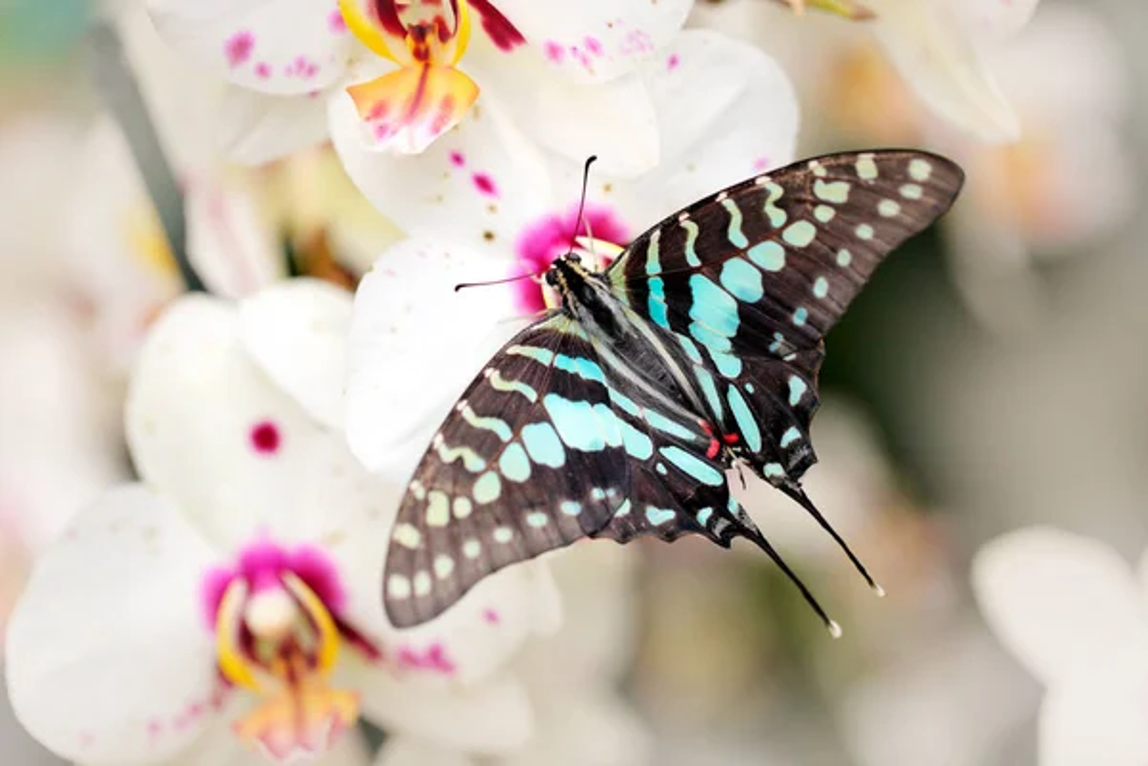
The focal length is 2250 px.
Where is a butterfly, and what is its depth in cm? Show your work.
Pixel: (659, 380)
Endpoints: (383, 598), (946, 161)
Span in the image = sqrt((946 - 383)**2 + (598 - 161)**2) = 713 px
Physical span ~ 7.2 cm
Depth = focal length * physical span / span in the image = 2250 * 7.2 / 713 = 22.7 cm
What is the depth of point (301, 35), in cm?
22.1
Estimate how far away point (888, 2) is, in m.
0.242
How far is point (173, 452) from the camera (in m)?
0.241
